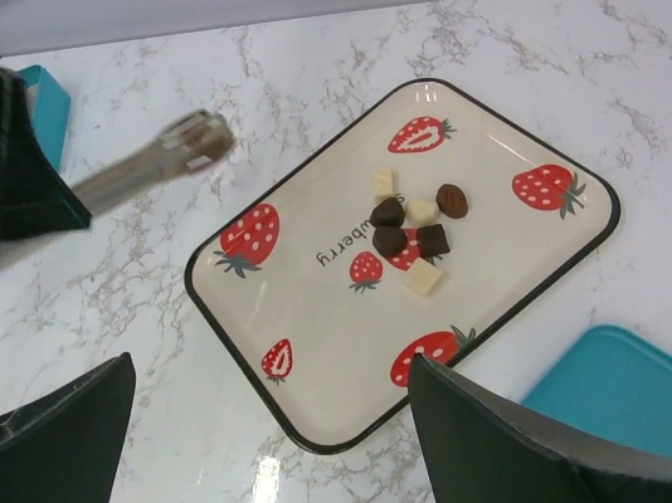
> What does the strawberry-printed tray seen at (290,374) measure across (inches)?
14.0 inches
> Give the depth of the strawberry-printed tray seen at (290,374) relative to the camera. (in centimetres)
45.7 centimetres
